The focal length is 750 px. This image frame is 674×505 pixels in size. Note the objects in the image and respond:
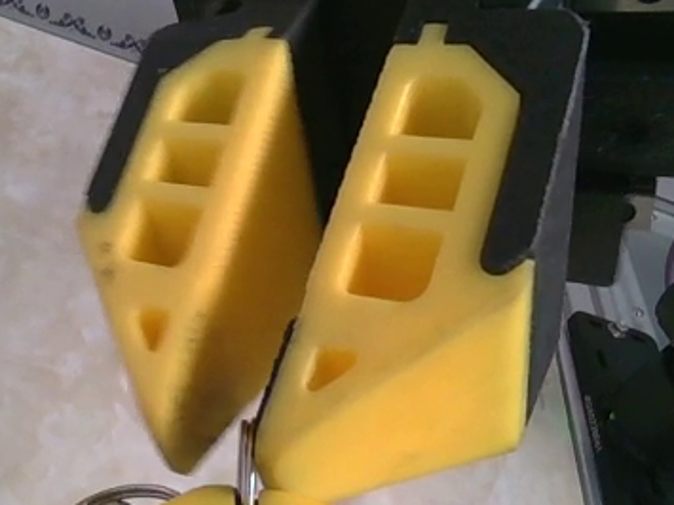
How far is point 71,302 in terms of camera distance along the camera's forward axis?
1.347ft

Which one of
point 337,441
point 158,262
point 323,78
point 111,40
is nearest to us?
point 337,441

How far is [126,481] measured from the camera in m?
0.35

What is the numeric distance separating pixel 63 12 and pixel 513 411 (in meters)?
0.68

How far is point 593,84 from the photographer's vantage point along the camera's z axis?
13.3 centimetres

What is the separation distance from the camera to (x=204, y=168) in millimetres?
110

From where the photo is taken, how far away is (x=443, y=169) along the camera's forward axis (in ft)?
0.32

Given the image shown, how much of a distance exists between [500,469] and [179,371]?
38.9 centimetres

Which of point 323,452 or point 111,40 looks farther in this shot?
point 111,40

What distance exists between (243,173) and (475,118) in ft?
0.11

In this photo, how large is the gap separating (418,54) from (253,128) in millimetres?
25

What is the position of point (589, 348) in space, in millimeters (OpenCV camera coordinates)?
(175, 67, 547)

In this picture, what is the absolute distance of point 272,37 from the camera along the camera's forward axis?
0.12 metres

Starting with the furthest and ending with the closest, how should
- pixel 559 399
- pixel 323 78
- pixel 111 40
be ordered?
pixel 111 40 → pixel 559 399 → pixel 323 78

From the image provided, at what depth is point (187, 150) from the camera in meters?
0.11

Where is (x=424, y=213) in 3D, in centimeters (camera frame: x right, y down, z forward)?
(1.1, -0.5, 9.5)

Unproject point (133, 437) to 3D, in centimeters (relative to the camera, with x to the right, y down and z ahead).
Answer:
(-10.3, 9.4, 36.8)

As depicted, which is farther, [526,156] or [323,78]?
[323,78]

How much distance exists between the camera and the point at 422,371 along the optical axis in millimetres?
88

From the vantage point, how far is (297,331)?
0.302 feet

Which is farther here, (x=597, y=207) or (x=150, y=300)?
(x=597, y=207)

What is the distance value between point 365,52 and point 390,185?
43 mm

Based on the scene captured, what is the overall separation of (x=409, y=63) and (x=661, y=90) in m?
0.05
